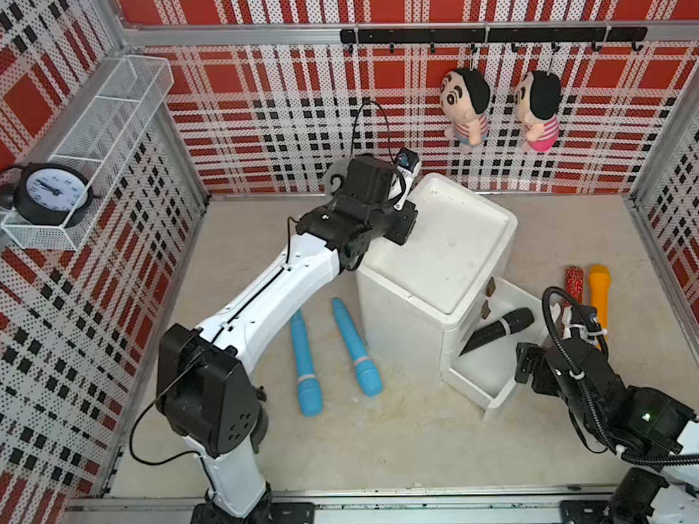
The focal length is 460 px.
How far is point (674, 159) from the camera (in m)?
1.133
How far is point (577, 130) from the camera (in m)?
1.141
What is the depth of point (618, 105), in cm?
107.5
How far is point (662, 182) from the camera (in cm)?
118.7
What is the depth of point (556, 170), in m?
1.241
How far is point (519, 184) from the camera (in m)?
1.274
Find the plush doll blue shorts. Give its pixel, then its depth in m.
(465, 96), 0.930 m
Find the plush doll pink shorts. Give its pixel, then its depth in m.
(539, 94), 0.944 m
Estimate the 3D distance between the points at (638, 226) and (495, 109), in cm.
48.8
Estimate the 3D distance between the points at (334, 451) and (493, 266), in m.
0.437
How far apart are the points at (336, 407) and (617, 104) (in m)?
0.911
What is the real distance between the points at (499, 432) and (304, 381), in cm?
37.9
